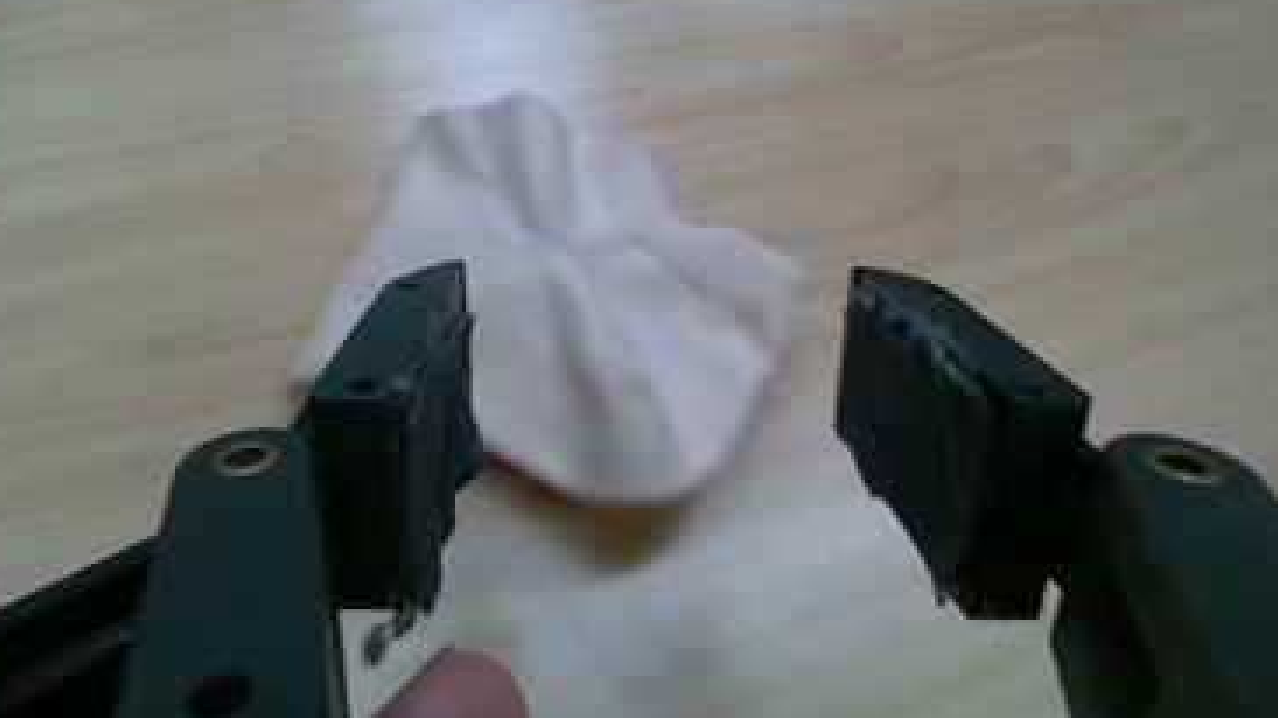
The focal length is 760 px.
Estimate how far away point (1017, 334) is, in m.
0.183
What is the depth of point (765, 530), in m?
0.148
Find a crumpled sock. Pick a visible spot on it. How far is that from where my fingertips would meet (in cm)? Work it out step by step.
Where the fingertips would meet: pixel (646, 362), depth ≈ 11.4 cm
Crumpled sock: pixel (582, 313), depth ≈ 14.9 cm
Ahead = object depth - fingertip depth = 14.9 - 11.4 = 3.5 cm
Right of the fingertips ≈ -0.9 cm
Down from the fingertips ≈ -0.7 cm
Straight-line distance = √(ahead² + right² + down²) = √(3.5² + (-0.9)² + (-0.7)²) = 3.7 cm
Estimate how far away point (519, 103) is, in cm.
17.6
